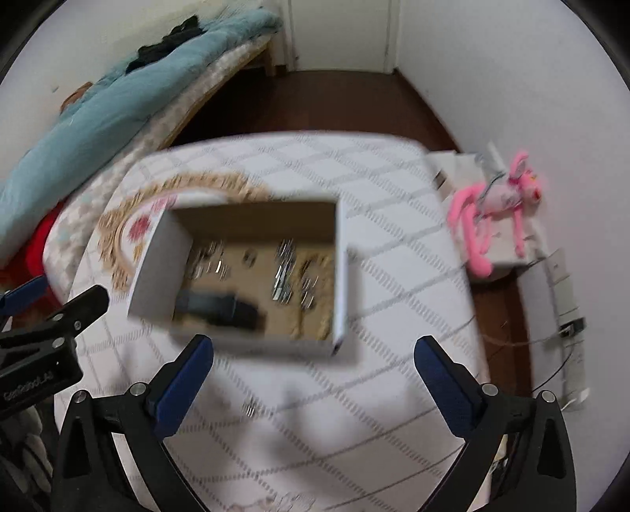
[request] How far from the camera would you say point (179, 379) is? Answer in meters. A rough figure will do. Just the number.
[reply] 0.07
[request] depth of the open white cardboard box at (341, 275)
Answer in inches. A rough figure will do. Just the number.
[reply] 6
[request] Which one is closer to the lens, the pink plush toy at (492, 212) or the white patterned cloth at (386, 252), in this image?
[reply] white patterned cloth
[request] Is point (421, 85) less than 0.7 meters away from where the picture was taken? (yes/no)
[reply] no
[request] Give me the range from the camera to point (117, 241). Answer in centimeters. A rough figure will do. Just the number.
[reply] 28
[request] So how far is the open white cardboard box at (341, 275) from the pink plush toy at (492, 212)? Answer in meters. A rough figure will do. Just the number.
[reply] 0.67
